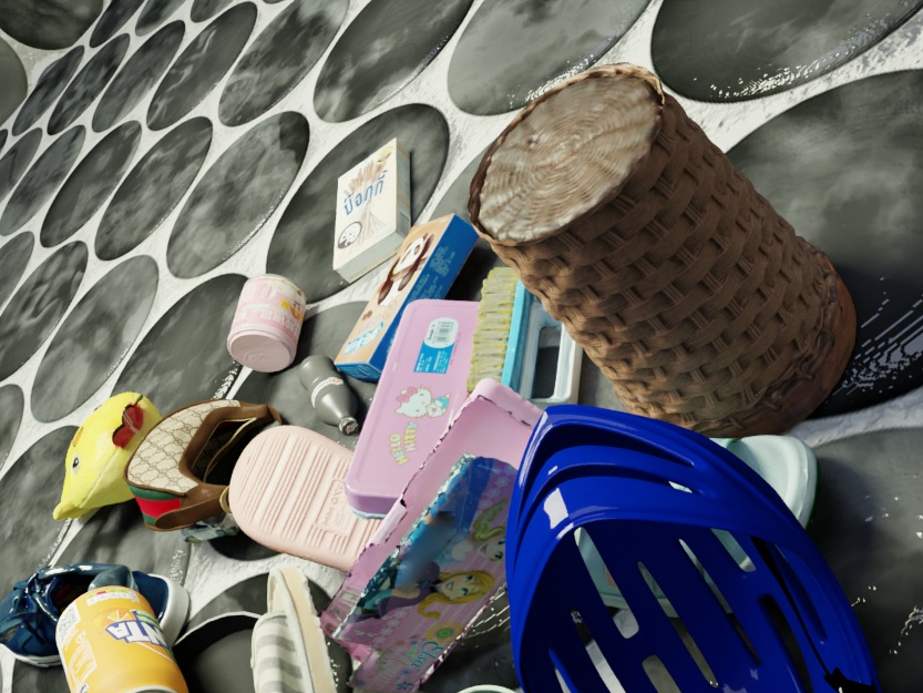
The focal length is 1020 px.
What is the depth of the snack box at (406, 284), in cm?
88.3
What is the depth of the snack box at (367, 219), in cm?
103.5
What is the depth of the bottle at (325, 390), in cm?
89.7
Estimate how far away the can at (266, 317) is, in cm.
101.2
